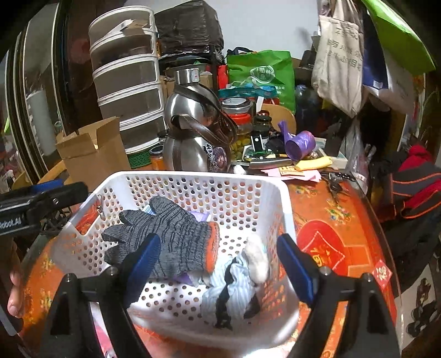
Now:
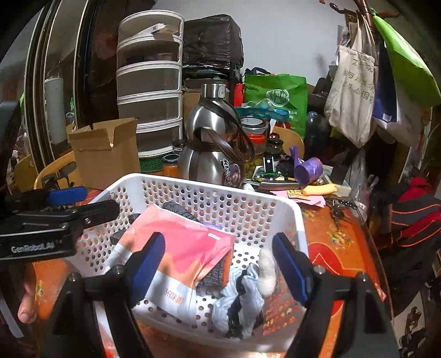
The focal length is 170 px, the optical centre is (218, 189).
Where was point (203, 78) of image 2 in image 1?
[183, 65]
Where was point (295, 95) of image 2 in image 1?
[280, 70]
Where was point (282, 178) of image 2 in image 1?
[273, 155]
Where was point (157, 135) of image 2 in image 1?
[141, 129]
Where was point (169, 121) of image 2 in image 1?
[152, 113]
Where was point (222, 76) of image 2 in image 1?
[202, 60]
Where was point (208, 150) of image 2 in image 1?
[189, 137]
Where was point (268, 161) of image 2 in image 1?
[256, 140]
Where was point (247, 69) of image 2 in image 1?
[228, 50]
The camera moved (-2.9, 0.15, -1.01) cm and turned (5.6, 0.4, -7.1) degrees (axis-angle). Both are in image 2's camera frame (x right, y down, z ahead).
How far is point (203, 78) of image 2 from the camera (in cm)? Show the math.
Match in image 1: (183, 65)
Lens distortion: too large to triangulate
Estimated depth ≈ 73.3 cm
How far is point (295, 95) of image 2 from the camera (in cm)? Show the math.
Match in image 1: (280, 70)
Lens distortion: too large to triangulate
Estimated depth ≈ 77.5 cm
